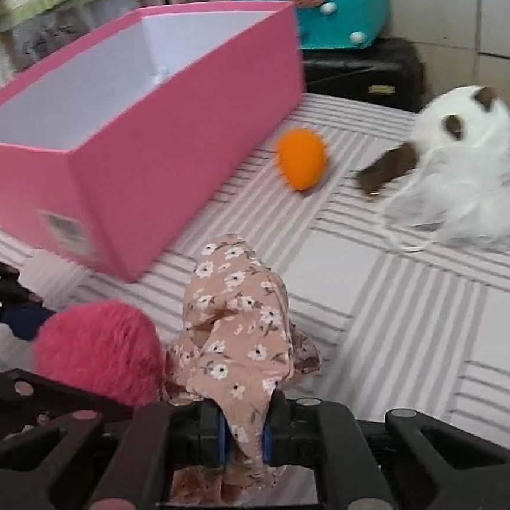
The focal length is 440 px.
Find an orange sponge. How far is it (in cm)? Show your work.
Position in the image: (299, 149)
Endpoints: (289, 130), (316, 184)
Apparent span = √((316 - 289)² + (184 - 130)²) = 60 px
Physical span ≈ 4.6 cm
Distance from the camera = focal length × physical span / apparent span = 440 × 4.6 / 60 = 33.7 cm
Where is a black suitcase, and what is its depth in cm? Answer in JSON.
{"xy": [384, 72], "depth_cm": 78.8}
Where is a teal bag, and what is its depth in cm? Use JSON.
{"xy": [351, 12], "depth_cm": 73.5}
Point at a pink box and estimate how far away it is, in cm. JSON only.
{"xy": [94, 157], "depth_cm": 22.7}
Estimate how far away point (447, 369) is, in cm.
21.4
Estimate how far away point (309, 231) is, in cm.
29.9
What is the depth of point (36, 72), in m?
0.360
